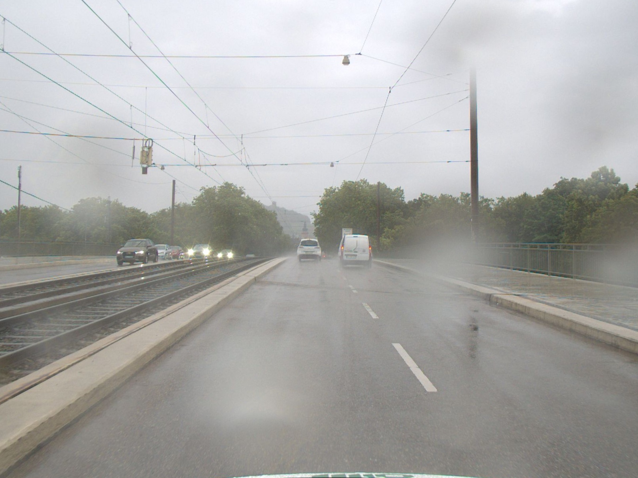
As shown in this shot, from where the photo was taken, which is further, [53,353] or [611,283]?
[611,283]

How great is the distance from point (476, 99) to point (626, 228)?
3019 centimetres

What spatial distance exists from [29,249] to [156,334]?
42.0m

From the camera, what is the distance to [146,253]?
41306 mm

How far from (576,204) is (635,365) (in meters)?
73.8

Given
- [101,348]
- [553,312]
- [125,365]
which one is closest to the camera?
[125,365]

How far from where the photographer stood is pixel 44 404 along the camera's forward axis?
5282mm

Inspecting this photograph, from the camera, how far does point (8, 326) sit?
10.2m

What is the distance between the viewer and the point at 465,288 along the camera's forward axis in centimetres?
1938

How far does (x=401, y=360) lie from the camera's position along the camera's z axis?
812 centimetres

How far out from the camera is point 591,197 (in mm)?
75643

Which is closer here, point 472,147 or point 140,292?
point 140,292

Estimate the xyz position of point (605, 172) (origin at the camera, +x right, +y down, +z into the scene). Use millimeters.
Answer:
(34290, -7606, 76556)

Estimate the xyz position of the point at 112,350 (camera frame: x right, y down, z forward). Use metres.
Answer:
(-2.48, 1.28, 7.78)

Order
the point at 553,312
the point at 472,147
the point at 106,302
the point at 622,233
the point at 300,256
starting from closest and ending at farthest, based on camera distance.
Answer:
the point at 553,312 < the point at 106,302 < the point at 472,147 < the point at 300,256 < the point at 622,233

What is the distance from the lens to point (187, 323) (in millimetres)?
10227

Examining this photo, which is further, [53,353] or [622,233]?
[622,233]

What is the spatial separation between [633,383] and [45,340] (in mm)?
7765

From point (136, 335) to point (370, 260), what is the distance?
25725 millimetres

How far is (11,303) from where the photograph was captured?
13758 millimetres

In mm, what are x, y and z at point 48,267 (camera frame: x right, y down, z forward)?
(-16020, 1639, 38454)

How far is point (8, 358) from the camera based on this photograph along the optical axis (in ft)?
26.1

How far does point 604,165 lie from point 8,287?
241ft
